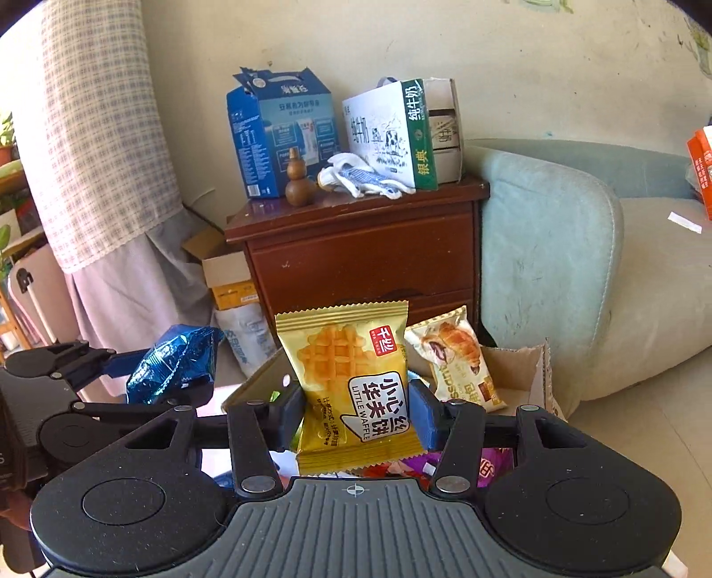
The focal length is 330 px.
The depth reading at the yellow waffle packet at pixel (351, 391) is 0.124 meters.
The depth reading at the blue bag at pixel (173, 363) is 0.194 meters.
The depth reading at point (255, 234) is 0.550 meters.
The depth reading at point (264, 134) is 0.610 meters.
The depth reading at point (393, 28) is 0.678 meters.
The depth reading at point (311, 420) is 0.124 meters.
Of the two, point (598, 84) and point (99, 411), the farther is point (598, 84).
